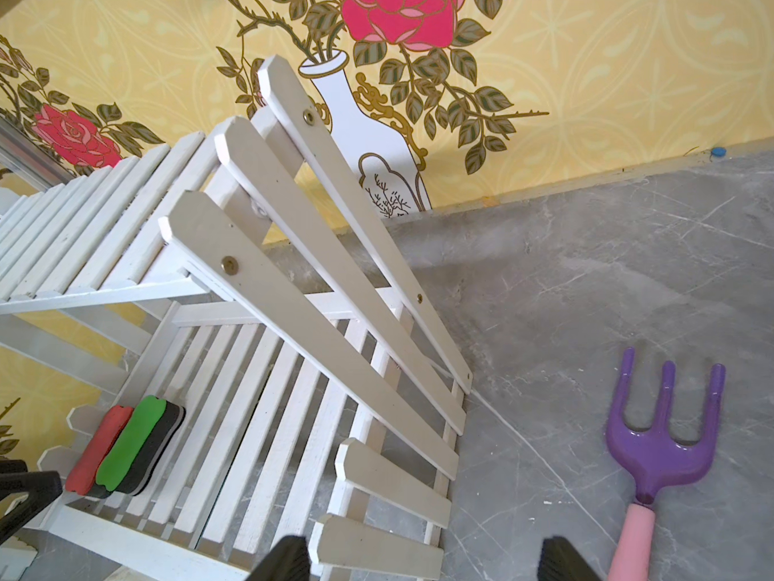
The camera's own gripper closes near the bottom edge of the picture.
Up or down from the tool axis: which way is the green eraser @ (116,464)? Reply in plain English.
It's down.

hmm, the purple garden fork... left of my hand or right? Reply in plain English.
Right, I think.

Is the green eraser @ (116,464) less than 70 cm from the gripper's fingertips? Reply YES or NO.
YES

